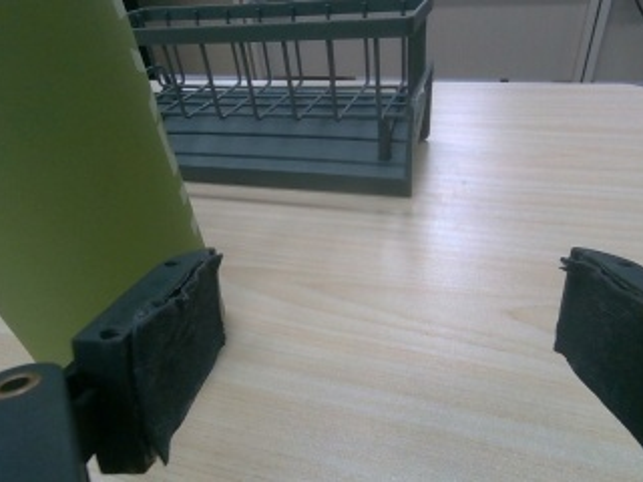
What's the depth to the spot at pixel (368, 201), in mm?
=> about 278 mm
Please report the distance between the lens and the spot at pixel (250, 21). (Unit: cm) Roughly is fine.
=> about 42 cm
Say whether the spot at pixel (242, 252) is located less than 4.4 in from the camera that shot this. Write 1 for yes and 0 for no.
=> 0
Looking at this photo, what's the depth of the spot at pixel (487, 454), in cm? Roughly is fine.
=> about 14 cm
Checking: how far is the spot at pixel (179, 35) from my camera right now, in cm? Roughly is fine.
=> about 26 cm
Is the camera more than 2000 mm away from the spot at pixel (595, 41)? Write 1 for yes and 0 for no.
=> 0
